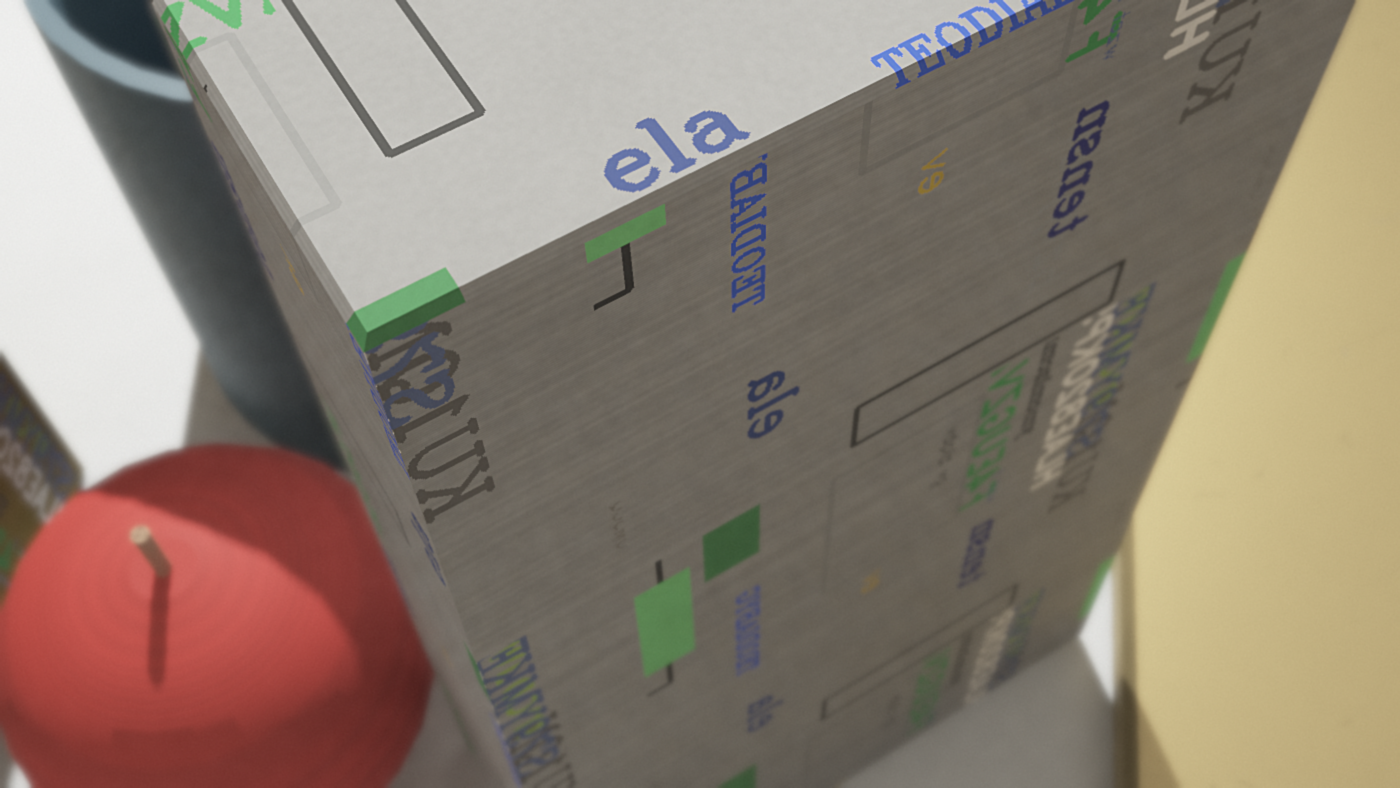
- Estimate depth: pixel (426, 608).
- 7.2 in
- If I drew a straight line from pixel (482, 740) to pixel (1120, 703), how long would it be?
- 4.1 in
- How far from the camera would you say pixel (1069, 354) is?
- 6.9 in
